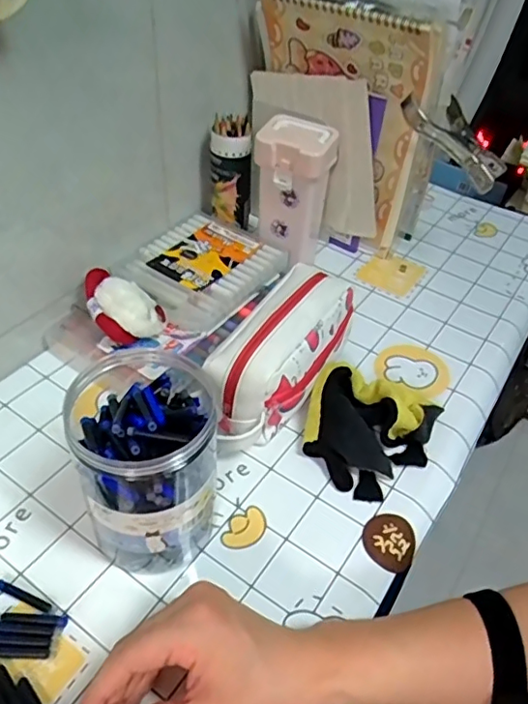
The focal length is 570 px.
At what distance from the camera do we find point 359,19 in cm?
56.5

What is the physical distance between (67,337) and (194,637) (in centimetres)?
36.1

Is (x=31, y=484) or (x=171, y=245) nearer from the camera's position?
(x=31, y=484)

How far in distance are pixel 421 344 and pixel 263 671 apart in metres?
0.414

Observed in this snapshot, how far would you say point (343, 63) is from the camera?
0.636m

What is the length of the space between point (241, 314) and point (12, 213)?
25.2 cm

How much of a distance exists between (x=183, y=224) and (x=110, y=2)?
259mm

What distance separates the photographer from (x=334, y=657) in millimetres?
345

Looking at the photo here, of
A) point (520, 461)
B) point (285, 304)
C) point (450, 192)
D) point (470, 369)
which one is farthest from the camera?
point (520, 461)

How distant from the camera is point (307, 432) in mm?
531

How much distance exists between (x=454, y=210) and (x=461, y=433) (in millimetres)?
449

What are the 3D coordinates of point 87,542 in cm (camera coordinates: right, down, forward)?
(-14.2, 15.3, 45.4)

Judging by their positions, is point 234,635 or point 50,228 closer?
point 234,635

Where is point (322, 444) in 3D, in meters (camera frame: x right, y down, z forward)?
(0.054, 0.085, 0.519)

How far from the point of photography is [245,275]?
0.643m

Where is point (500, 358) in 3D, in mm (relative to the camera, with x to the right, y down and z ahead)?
(273, 7, 654)

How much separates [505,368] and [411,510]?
9.56 inches

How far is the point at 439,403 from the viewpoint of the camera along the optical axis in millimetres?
584

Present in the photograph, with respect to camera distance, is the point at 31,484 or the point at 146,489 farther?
the point at 31,484

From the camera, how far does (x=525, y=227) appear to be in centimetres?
85.1

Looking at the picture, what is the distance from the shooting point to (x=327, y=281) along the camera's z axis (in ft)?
1.896

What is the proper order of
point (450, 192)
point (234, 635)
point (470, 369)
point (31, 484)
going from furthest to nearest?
point (450, 192) > point (470, 369) > point (31, 484) > point (234, 635)

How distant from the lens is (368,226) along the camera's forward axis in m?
0.730
